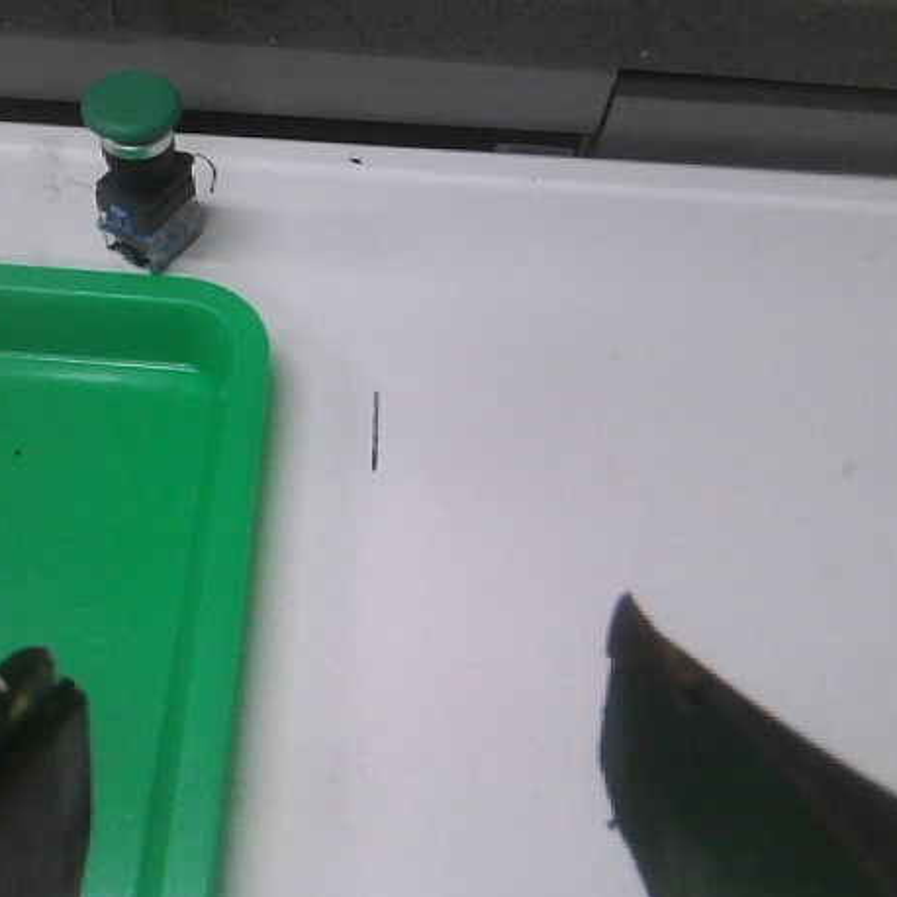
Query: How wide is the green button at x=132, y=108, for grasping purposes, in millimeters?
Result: 37
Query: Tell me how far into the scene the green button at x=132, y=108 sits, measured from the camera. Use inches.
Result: 14.5
